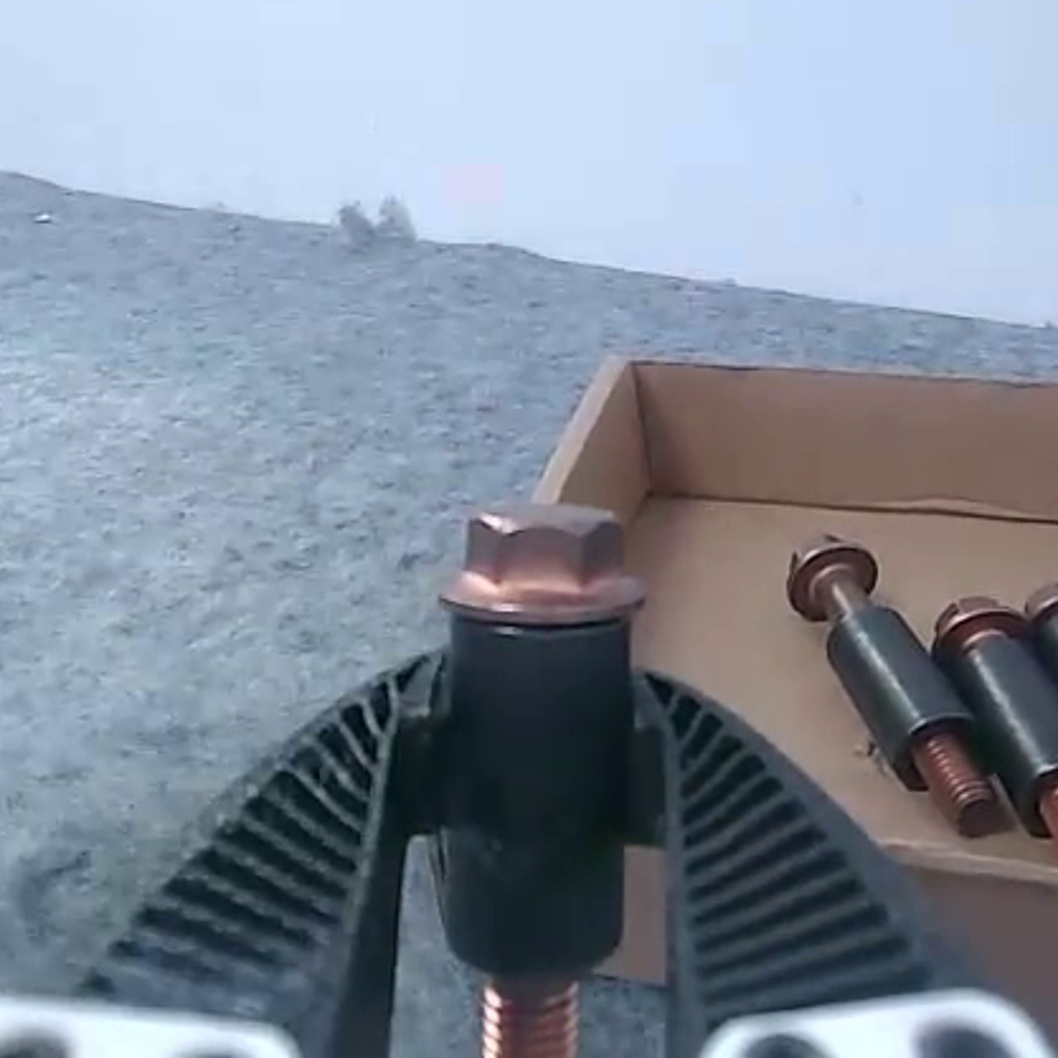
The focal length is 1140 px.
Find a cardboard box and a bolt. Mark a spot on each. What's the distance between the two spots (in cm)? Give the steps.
Cardboard box: at (1003, 488), depth: about 28.2 cm
Bolt: at (833, 574), depth: about 25.1 cm
Gap across the image: about 5.1 cm
Depth gap = 28.2 - 25.1 = 3.1 cm
Distance = sqrt(gap across the image^2 + depth gap^2) = sqrt(5.1^2 + 3.1^2) = 6.0 cm
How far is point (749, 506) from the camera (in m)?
0.302
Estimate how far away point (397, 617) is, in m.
0.268
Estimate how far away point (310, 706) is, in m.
0.241
